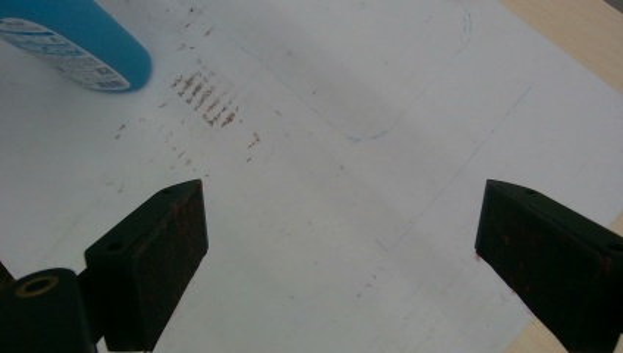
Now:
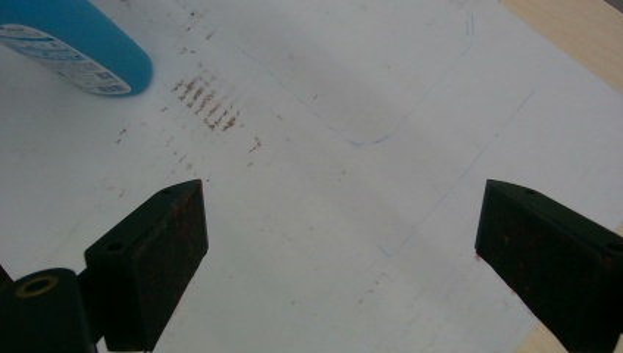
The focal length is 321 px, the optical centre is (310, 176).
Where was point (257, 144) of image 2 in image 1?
[256, 140]
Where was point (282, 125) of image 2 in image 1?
[281, 121]
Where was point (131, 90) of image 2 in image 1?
[130, 86]
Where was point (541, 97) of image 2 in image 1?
[537, 94]
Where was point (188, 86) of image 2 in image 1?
[187, 81]
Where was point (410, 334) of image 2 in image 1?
[408, 328]
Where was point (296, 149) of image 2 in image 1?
[294, 144]
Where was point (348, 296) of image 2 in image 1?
[347, 290]
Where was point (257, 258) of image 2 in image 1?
[256, 252]
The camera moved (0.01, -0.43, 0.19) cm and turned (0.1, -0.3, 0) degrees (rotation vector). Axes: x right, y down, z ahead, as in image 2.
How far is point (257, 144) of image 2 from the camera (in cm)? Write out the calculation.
Same point in image 1: (256, 140)
Lens distortion: small
Corrected for the turn = (256, 140) rotated by (-0.1, 0.3, 0) degrees = (258, 141)
Shift in y = 141 − 144 = -3 px, too small to triangulate
Depth ≈ 31.6 cm
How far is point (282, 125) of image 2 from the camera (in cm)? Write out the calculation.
Same point in image 1: (281, 121)
Lens distortion: small
Corrected for the turn = (281, 121) rotated by (-0.1, 0.3, 0) degrees = (283, 122)
Shift in y = 122 − 125 = -3 px, too small to triangulate
Depth ≈ 31.9 cm
